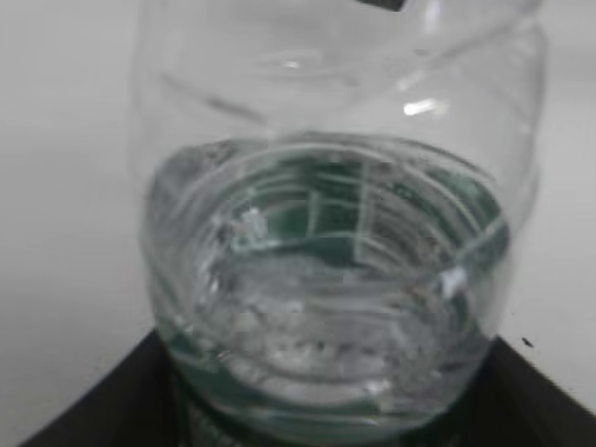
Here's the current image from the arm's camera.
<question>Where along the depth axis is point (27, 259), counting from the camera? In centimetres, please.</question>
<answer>Roughly 20.9 cm from the viewpoint.</answer>
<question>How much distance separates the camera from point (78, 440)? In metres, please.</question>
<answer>Point (78, 440) sits about 0.081 m away.</answer>
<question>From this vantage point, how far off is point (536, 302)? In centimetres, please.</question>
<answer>18.5 cm from the camera.</answer>
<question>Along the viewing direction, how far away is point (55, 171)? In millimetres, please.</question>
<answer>Approximately 251 mm.</answer>
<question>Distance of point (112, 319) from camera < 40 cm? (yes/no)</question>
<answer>Yes</answer>
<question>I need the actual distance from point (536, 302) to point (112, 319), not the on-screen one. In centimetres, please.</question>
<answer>My estimate is 13.5 cm.</answer>
